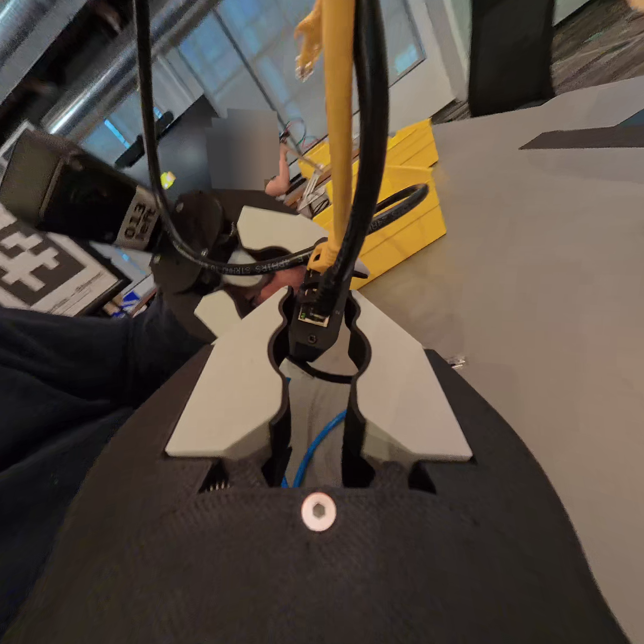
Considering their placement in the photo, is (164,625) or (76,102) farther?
(76,102)

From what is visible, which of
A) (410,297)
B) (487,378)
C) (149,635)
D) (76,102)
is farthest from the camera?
(76,102)

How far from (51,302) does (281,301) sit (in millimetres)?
823

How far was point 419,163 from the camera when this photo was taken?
2.480 feet

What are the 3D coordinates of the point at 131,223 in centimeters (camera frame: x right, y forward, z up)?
(-11.9, 17.3, 6.2)

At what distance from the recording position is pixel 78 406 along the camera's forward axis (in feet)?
1.053

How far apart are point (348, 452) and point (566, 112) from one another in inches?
27.83

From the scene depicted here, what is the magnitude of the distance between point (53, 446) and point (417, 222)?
512mm

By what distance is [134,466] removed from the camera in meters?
0.060

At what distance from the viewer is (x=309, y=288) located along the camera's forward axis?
0.118m

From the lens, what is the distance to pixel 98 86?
3.376m

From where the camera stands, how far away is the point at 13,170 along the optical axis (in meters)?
0.120

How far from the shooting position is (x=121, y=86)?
11.601ft

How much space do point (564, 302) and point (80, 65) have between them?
544.0 cm

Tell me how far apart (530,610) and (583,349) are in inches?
9.65

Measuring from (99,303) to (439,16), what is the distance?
5475 millimetres

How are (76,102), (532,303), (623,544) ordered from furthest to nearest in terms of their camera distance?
1. (76,102)
2. (532,303)
3. (623,544)

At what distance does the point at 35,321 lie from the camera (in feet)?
1.125

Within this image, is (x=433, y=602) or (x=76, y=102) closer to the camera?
(x=433, y=602)

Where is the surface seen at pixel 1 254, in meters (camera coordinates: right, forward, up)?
(-0.699, 0.604, 0.149)

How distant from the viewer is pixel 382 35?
0.060 meters

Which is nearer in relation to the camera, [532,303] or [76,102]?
[532,303]

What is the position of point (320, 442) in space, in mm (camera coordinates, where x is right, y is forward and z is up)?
(-2, 293, -124)
